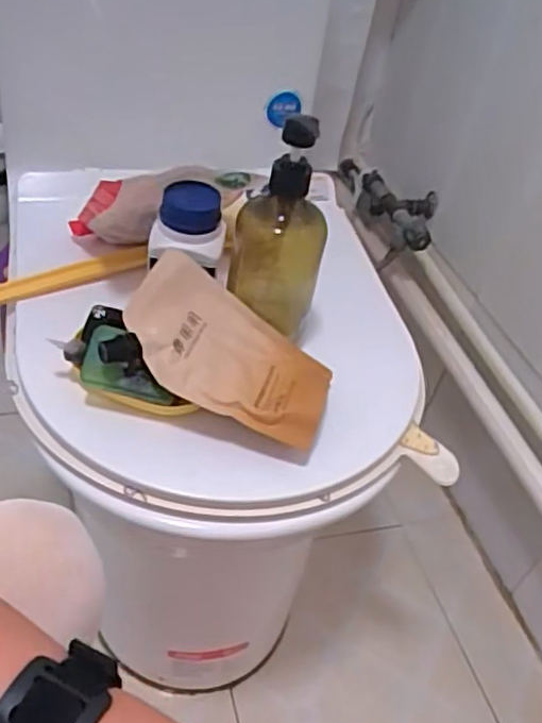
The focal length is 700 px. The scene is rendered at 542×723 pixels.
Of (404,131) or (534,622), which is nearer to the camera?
(534,622)

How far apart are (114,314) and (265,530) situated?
20.6cm

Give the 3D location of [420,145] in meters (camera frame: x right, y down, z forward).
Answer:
(0.251, -0.365, 1.201)

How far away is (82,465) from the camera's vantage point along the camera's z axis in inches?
20.45

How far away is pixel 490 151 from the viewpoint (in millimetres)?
1090

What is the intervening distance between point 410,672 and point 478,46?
2.963ft

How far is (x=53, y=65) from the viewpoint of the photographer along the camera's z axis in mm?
879

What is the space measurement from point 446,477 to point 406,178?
75.9cm

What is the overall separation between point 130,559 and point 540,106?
2.699 feet

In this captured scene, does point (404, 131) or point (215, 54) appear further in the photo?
point (404, 131)

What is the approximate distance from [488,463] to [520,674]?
273 millimetres

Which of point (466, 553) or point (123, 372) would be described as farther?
point (466, 553)

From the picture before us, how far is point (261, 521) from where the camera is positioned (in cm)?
52.9

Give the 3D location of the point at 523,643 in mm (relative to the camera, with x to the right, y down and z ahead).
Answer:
(328, 367, 934)

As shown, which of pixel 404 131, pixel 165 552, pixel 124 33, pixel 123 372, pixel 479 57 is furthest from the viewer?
pixel 404 131

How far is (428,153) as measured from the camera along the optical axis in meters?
1.197

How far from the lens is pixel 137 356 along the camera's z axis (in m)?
0.513

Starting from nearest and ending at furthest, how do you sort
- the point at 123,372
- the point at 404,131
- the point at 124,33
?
the point at 123,372 → the point at 124,33 → the point at 404,131

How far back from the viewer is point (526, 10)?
3.193ft

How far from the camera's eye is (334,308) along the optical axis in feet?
2.376

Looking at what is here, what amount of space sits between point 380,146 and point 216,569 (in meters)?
0.837

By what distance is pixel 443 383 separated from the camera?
1.072m

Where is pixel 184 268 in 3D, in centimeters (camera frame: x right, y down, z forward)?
(-6.9, -7.4, 55.6)
